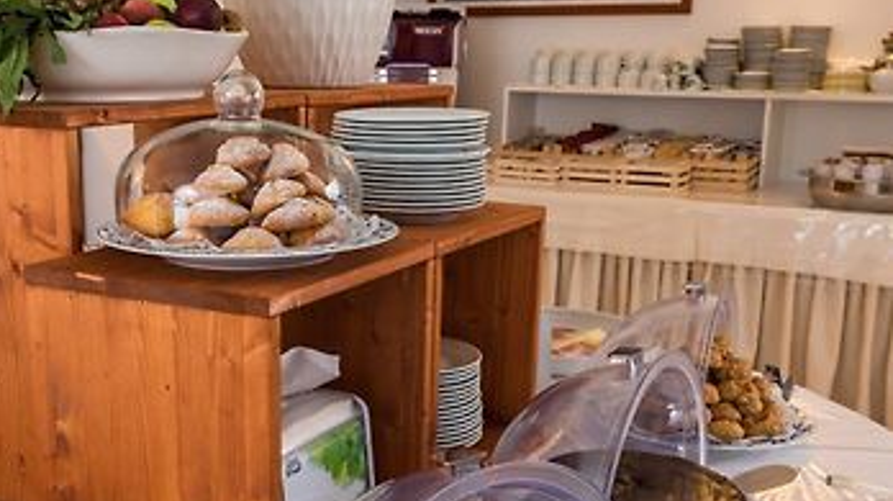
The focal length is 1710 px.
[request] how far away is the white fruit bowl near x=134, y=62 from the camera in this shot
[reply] About 2.02 m.
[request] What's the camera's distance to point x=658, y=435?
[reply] Its depth is about 2.18 m.
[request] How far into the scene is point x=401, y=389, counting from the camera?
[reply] The depth is 2.10 m.
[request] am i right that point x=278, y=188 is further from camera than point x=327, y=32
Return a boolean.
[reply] False
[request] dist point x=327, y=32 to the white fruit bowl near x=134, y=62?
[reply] Around 0.42 m, point to point.
